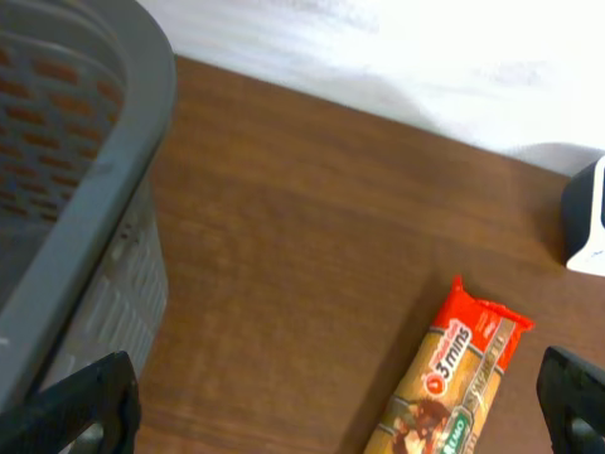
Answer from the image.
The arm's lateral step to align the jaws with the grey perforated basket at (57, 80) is 0.159 m to the left.
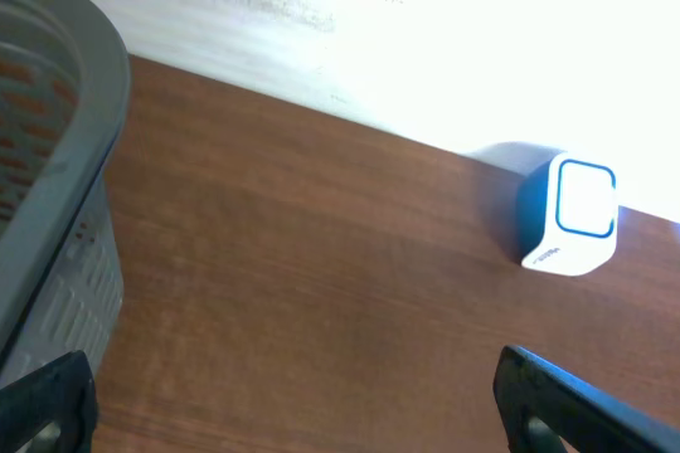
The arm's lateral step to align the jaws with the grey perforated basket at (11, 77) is 0.160 m to the left.
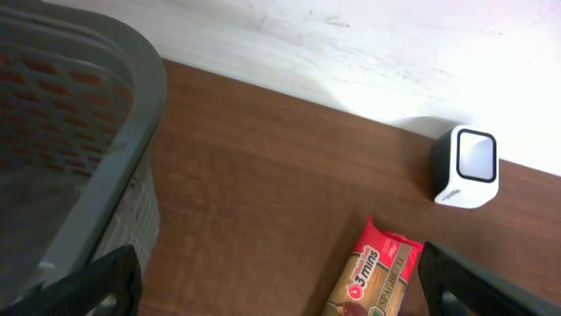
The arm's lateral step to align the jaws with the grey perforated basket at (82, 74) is 0.162 m to the left.
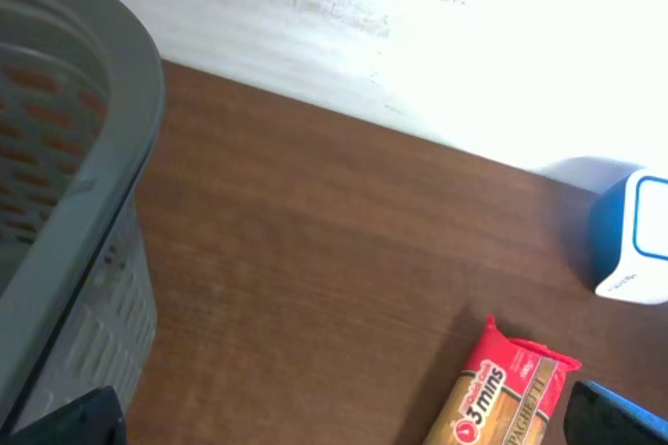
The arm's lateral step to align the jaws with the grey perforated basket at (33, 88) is 0.160 m to the left.
